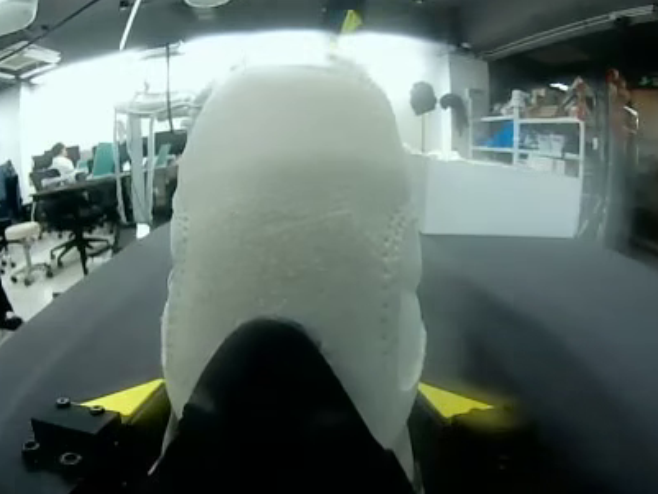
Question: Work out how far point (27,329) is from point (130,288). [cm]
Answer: 9.7 centimeters

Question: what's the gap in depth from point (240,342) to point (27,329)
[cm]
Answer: 11.0 centimeters

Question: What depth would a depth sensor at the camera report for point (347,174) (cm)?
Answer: 6.5 centimeters

